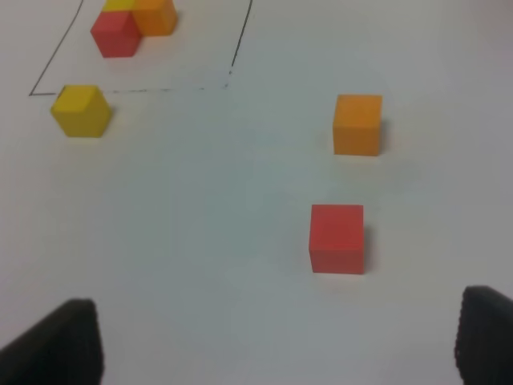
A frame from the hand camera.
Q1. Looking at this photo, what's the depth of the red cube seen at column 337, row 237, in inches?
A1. I'd say 14.4 inches.

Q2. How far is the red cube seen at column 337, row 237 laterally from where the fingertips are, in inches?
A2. For the red cube seen at column 337, row 237: 2.5 inches right.

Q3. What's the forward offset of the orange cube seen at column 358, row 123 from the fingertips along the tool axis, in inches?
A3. Around 12.5 inches to go.

